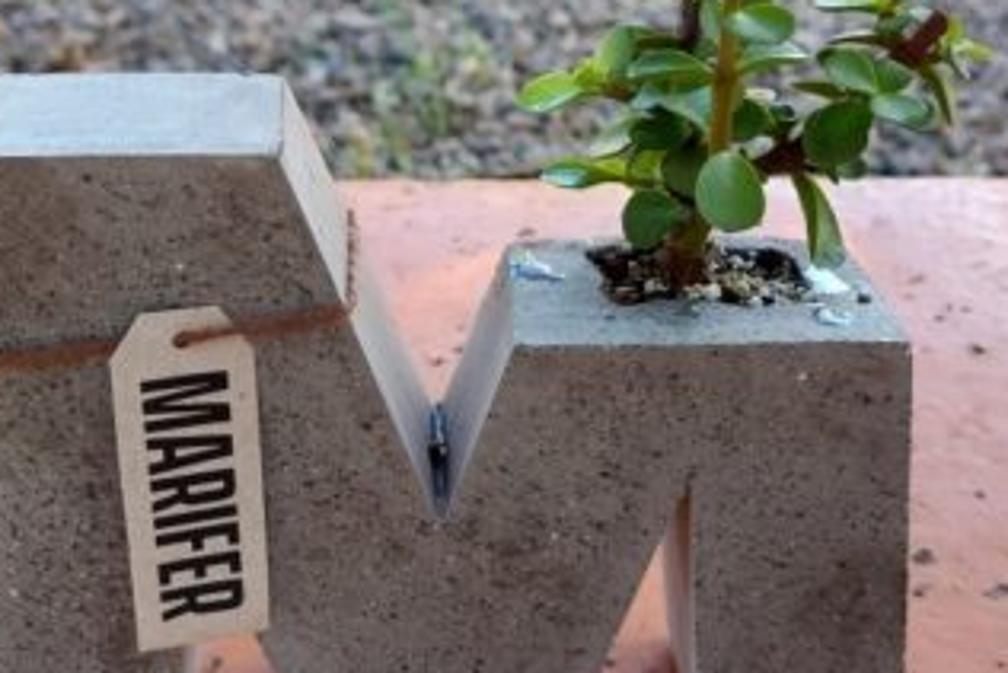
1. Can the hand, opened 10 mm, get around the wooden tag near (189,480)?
no
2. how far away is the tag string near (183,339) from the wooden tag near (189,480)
Just about 23 mm.
